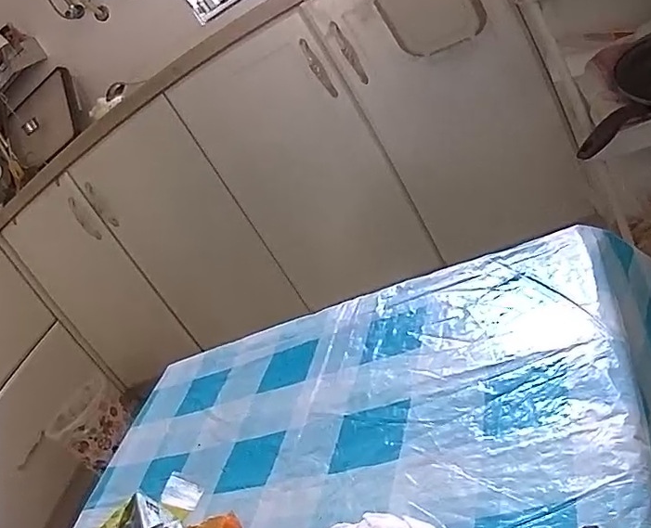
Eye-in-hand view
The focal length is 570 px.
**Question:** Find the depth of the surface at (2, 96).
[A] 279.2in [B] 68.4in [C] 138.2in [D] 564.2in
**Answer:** B

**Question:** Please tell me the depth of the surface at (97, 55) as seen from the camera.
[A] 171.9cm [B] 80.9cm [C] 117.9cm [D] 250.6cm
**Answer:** A

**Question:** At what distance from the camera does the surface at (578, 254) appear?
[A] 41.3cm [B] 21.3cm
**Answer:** A

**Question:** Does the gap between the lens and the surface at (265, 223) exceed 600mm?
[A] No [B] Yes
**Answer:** B

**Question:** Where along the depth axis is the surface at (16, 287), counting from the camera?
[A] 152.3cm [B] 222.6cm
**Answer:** A

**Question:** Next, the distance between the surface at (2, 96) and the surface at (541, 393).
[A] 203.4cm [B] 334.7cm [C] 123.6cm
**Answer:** A

